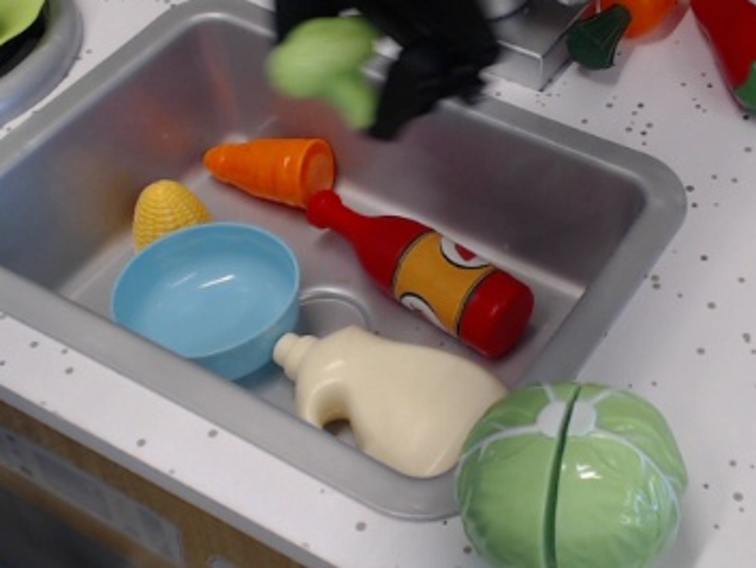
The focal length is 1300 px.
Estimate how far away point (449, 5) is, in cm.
41.7
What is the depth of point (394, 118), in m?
0.444
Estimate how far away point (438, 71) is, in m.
0.427
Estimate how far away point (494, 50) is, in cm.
41.2
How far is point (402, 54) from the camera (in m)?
0.423
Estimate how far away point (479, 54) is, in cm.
40.9
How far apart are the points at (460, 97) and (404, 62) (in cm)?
2.2
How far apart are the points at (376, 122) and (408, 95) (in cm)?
2.9
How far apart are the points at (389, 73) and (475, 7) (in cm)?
3.7
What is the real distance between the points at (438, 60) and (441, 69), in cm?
0.6
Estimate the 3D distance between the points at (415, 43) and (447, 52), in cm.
1.4
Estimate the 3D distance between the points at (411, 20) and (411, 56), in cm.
1.8
